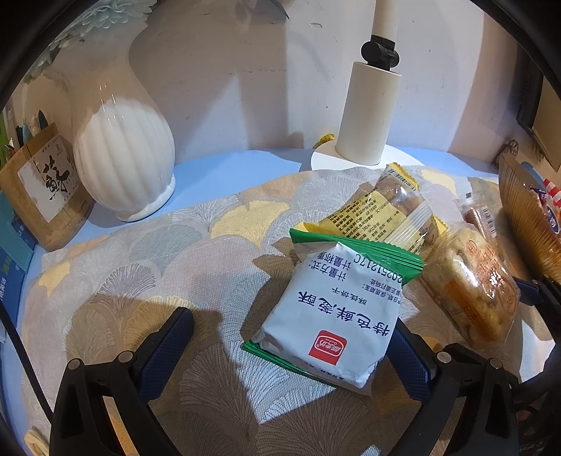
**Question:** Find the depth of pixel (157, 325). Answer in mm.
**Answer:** 100 mm

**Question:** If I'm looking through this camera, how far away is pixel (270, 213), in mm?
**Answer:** 145 mm

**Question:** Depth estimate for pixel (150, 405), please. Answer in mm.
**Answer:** 74 mm

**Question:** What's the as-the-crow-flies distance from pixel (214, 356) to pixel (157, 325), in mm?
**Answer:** 37 mm

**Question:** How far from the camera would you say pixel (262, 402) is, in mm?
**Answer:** 82 mm

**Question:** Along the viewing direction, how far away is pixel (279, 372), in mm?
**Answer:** 92 mm

